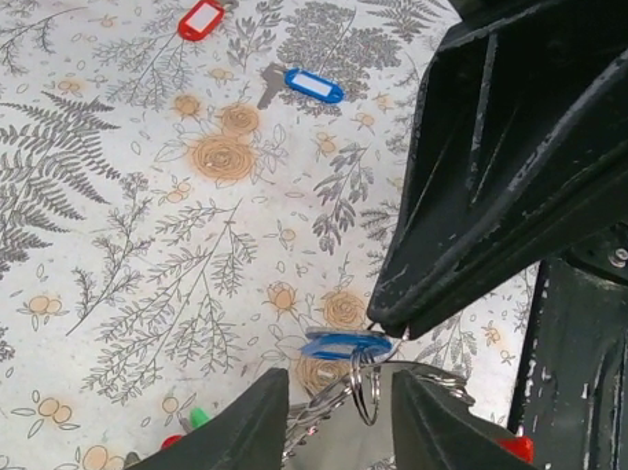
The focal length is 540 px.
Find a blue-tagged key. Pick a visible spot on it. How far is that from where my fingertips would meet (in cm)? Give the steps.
Where the fingertips would meet: at (335, 377), depth ≈ 14.9 cm
Blue-tagged key: at (311, 84), depth ≈ 41.9 cm
Forward = object depth − fingertip depth = 41.9 − 14.9 = 27.0 cm
Right of the fingertips ≈ -2.6 cm
Down from the fingertips ≈ -19.7 cm
Total distance = √(forward² + right² + down²) = √(27.0² + (-2.6)² + (-19.7)²) = 33.5 cm
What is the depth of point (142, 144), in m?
0.358
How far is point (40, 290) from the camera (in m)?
0.293
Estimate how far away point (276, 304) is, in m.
0.319
